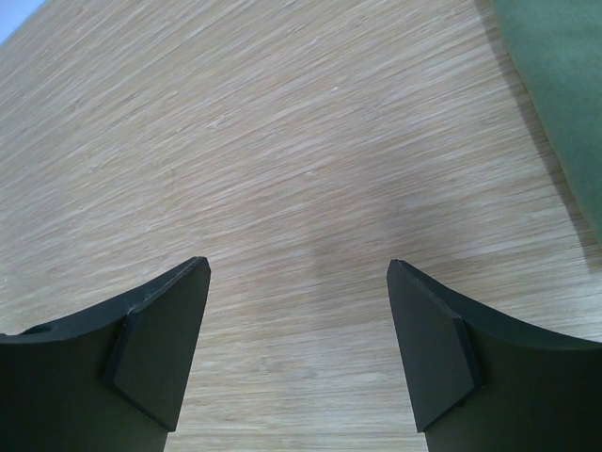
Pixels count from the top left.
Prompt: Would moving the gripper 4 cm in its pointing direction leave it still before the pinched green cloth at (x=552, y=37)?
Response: Yes.

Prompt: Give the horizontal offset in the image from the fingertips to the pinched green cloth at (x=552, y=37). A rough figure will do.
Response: 4 in to the right to line up with the pinched green cloth at (x=552, y=37).

